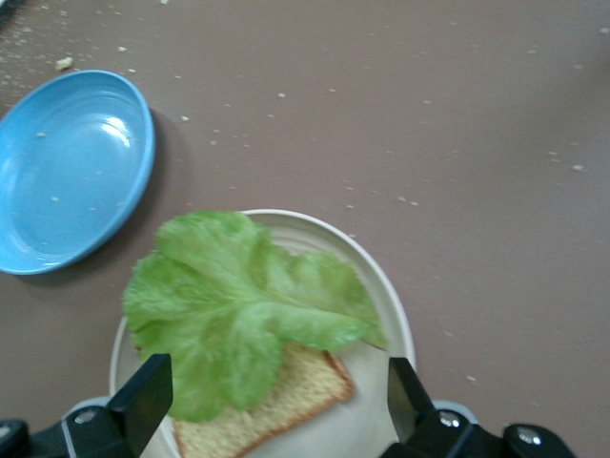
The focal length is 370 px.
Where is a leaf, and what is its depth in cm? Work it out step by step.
Pixel: (234, 306)
Opposite edges: (136, 347), (335, 256)
Size in the image = sqrt((335 - 136)^2 + (347 - 256)^2) = 219 px
True size: about 13.9 cm
Distance from the camera = focal length * true size / size in the image = 370 * 13.9 / 219 = 23.5 cm
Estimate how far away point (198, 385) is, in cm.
21.4
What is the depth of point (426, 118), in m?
0.275
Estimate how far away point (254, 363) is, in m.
0.206
